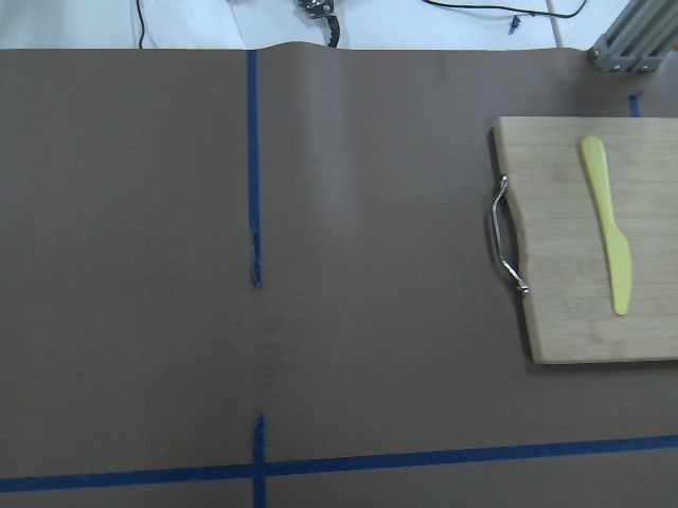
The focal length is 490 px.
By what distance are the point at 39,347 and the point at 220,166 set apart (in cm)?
21.9

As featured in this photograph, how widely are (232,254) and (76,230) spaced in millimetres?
140

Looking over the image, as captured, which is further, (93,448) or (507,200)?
(507,200)

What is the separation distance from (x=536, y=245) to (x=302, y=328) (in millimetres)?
225

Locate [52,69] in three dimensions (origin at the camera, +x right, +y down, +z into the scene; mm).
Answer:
(-286, -187, 488)

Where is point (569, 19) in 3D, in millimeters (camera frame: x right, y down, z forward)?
(324, -335, 691)

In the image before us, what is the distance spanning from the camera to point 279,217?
455 mm

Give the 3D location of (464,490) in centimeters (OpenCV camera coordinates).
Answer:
(10.0, 18.7, 39.3)

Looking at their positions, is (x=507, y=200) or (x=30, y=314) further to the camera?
(x=507, y=200)

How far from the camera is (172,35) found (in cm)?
63.0

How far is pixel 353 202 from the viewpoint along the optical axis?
1.523 ft

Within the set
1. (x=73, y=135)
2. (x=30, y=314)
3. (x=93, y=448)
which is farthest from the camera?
(x=73, y=135)

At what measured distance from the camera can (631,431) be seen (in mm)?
415

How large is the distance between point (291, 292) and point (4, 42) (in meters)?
0.510

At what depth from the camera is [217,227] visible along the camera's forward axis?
448mm

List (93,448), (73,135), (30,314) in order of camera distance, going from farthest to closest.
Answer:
(73,135) > (30,314) > (93,448)

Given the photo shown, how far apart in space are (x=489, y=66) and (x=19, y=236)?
0.488 meters

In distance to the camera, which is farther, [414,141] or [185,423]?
[414,141]

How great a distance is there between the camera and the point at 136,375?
404 mm

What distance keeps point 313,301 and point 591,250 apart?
0.846 ft

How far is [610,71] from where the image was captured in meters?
0.531

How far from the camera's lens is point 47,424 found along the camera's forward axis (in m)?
0.389

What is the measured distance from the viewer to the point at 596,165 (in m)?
0.475
